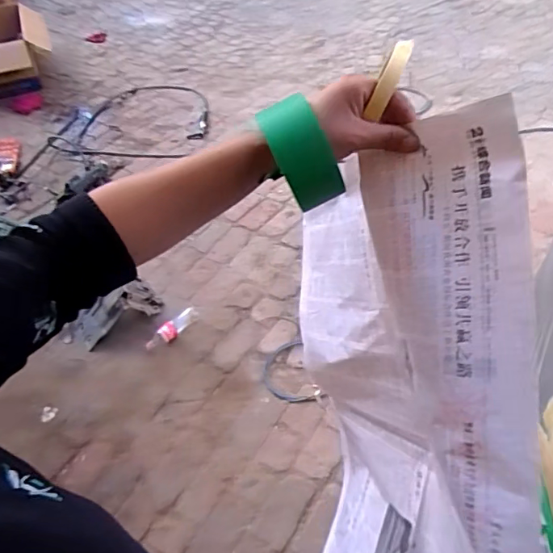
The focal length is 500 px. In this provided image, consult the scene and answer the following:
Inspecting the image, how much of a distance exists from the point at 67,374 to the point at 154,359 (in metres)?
0.303

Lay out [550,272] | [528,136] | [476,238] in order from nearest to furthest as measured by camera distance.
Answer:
1. [476,238]
2. [550,272]
3. [528,136]

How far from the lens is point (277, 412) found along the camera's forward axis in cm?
163.6

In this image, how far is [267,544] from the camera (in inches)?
53.09

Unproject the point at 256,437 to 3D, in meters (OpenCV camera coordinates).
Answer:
(-0.065, 0.516, 1.580)

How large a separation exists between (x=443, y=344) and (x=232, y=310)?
157.6 cm

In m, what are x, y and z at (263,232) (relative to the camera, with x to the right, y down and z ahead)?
(-0.059, -0.200, 2.250)

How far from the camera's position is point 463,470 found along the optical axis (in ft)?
1.358

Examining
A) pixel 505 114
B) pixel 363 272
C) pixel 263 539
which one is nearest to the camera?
pixel 505 114

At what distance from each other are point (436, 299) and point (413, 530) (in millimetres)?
377

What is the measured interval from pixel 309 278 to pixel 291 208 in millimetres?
1530

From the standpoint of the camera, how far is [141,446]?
156.0 cm

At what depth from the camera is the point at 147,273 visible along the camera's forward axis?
219.1 centimetres

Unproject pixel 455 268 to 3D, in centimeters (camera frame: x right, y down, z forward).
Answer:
(15.1, -0.7, 42.0)

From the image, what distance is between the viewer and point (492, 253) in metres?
0.401

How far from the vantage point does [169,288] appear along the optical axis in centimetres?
206.6

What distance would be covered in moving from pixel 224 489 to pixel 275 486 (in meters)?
0.151

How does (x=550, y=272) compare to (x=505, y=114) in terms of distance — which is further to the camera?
(x=550, y=272)

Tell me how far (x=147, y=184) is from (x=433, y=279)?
0.267m

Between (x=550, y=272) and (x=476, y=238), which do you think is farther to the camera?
(x=550, y=272)

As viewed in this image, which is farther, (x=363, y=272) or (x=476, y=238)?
(x=363, y=272)

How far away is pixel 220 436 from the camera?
159.3 cm

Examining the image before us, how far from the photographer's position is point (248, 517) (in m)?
1.403
